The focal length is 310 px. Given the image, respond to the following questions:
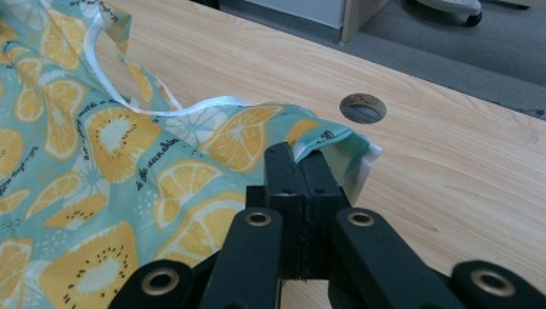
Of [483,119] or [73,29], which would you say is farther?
[483,119]

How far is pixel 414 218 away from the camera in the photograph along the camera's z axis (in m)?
0.26

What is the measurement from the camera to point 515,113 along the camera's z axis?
1.078 feet

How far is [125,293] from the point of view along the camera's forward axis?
52 mm

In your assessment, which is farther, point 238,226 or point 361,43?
point 361,43

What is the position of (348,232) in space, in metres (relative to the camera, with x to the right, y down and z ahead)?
(0.016, 0.016, 0.066)

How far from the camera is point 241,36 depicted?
0.45 metres

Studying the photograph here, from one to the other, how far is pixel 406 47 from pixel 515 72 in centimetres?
42.8

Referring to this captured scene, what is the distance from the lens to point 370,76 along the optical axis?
0.38m

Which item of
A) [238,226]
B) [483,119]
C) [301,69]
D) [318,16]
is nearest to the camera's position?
[238,226]

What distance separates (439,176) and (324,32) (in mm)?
1342

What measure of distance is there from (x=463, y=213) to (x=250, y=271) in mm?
259

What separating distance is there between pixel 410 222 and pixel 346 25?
1.34m

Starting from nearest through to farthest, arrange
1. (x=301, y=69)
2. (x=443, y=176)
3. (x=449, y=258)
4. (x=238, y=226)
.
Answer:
(x=238, y=226)
(x=449, y=258)
(x=443, y=176)
(x=301, y=69)

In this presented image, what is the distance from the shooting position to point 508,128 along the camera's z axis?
1.036 feet

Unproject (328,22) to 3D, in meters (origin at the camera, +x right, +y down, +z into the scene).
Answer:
(0.257, -0.611, 1.429)

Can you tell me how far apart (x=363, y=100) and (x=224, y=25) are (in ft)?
0.84

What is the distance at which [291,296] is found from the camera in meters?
0.22

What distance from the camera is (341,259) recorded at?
6.6 centimetres

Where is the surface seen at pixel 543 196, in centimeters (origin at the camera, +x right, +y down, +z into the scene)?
(22.5, 3.5, 26.5)

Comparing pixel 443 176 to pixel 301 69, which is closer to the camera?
pixel 443 176

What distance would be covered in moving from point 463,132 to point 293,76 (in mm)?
194

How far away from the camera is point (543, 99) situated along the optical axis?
1.17 meters
